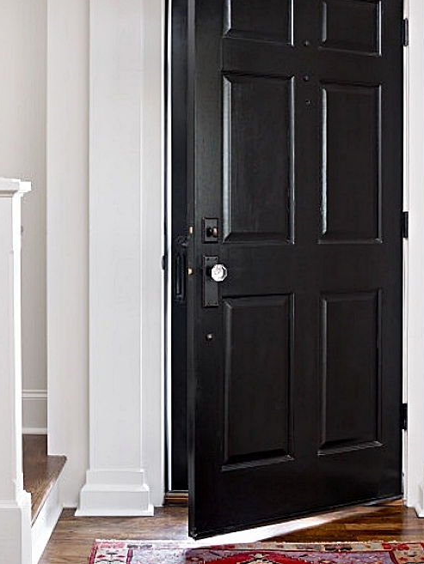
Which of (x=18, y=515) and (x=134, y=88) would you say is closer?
(x=18, y=515)

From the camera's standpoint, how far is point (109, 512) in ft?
13.3

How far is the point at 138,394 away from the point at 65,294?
1.65ft

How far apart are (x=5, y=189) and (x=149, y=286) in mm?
1217

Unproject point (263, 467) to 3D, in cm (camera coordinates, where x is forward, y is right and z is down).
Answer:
(376, 19, 68)

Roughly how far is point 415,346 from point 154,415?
110 centimetres

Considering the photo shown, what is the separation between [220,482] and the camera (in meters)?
3.66

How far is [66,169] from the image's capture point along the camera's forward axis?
13.5ft

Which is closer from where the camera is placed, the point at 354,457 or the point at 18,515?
the point at 18,515

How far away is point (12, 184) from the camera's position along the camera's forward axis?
9.88ft

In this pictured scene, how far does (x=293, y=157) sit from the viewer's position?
377 cm

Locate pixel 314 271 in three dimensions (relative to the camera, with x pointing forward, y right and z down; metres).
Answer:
(3.83, 0.38, -0.04)

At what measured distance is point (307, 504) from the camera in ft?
12.7

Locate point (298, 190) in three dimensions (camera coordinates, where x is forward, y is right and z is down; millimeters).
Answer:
(3781, 319, -341)

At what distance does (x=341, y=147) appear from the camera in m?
3.87

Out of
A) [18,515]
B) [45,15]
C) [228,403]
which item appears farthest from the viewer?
[45,15]

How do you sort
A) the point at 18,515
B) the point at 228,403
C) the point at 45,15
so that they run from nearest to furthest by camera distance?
the point at 18,515 < the point at 228,403 < the point at 45,15

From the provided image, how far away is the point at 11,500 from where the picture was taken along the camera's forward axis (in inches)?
121

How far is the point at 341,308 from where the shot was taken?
12.8ft

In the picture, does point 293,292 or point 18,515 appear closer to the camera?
point 18,515

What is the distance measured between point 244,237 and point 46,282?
1.16 m

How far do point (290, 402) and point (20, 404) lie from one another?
112cm

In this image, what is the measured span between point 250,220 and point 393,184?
66cm
